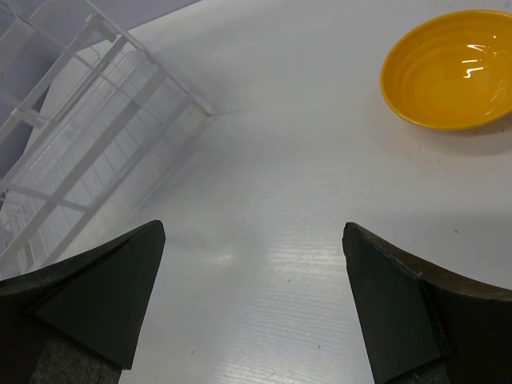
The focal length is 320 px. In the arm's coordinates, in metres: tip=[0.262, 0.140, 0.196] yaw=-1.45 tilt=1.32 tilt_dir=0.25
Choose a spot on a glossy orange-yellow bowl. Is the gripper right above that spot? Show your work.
Glossy orange-yellow bowl: pixel (446, 74)
Spot straight below the gripper: (349, 279)
Gap right in the picture ≈ 0.123 m
Gap up in the picture ≈ 0.192 m
Picture right, in the arm's axes = (cos(yaw), sin(yaw)) = (cos(-1.45), sin(-1.45)) = (0.121, -0.993)
Picture up, in the arm's axes = (-sin(yaw), cos(yaw)) = (0.993, 0.121)
Move = gap right × picture right + gap up × picture up = 0.123 × (0.121, -0.993) + 0.192 × (0.993, 0.121) = (0.206, -0.099) m
New position = tip + move = (0.262, 0.140) + (0.206, -0.099) = (0.468, 0.041) m
Distance to move = √(0.206² + (-0.099)²) = 0.229 m
Lined up (within 0.02 m)? 0.229 ≥ 0.02, so no
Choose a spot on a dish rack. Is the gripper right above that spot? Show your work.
Dish rack: pixel (123, 115)
Spot straight below the gripper: (349, 279)
Gap right in the picture ≈ -0.229 m
Gap up in the picture ≈ 0.195 m
Picture right, in the arm's axes = (cos(yaw), sin(yaw)) = (cos(-1.45), sin(-1.45)) = (0.121, -0.993)
Picture up, in the arm's axes = (-sin(yaw), cos(yaw)) = (0.993, 0.121)
Move = gap right × picture right + gap up × picture up = -0.229 × (0.121, -0.993) + 0.195 × (0.993, 0.121) = (0.166, 0.251) m
New position = tip + move = (0.262, 0.140) + (0.166, 0.251) = (0.428, 0.391) m
Distance to move = √(0.166² + 0.251²) = 0.301 m
Lined up (within 0.02 m)? 0.301 ≥ 0.02, so no
